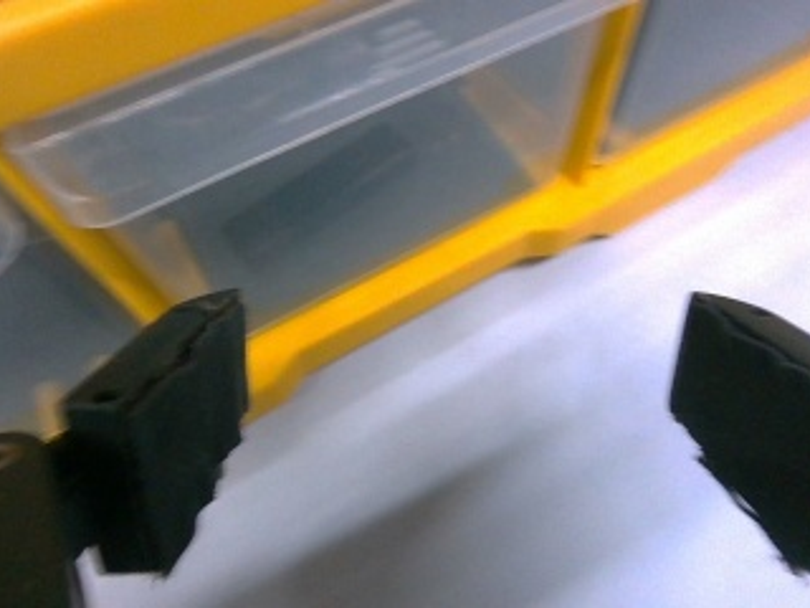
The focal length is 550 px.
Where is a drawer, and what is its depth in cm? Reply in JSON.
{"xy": [370, 95], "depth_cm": 9.1}
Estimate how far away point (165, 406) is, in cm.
6.8
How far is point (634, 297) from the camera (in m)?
0.174
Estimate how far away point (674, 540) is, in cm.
14.0
